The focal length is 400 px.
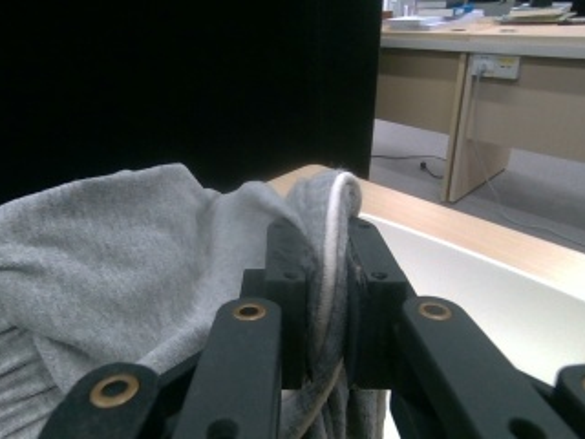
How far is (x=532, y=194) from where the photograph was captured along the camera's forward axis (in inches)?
79.68

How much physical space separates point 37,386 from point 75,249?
4.0 centimetres

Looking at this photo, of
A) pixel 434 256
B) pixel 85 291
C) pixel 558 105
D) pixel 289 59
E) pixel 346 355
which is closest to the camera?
pixel 346 355

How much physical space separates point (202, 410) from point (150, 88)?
1029 millimetres

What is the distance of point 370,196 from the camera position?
64.9 centimetres

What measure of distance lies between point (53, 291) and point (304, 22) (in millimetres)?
1247

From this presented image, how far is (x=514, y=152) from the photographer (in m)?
2.440

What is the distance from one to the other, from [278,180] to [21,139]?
55.7 cm

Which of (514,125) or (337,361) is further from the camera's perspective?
(514,125)

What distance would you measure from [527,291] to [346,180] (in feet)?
0.934

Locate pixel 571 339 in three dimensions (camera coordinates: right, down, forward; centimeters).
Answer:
(22.0, 9.5, 31.8)

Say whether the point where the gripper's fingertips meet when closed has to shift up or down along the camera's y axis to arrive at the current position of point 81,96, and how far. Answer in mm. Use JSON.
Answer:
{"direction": "up", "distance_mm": 280}

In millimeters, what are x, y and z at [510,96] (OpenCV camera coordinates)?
(849, -480, 1562)

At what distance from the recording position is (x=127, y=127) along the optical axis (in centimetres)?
95.4

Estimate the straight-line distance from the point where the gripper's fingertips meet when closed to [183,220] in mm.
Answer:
60

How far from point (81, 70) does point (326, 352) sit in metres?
0.954

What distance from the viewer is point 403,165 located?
233.9 centimetres

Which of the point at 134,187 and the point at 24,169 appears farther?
the point at 24,169

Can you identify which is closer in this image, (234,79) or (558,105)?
(234,79)

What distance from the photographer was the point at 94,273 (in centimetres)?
11.9

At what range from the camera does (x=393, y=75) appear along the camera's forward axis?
189.3 centimetres

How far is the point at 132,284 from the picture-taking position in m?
0.123

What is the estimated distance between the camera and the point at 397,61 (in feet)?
6.065

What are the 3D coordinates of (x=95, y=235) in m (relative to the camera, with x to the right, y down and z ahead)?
(-0.064, 0.005, 0.127)

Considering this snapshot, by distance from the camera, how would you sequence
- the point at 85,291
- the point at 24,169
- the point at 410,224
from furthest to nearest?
the point at 24,169 → the point at 410,224 → the point at 85,291

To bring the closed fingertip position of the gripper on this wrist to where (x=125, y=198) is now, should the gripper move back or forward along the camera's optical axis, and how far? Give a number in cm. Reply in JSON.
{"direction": "forward", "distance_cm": 2.8}

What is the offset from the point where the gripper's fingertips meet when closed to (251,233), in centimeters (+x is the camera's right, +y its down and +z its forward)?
(-1.9, -0.2, 1.7)
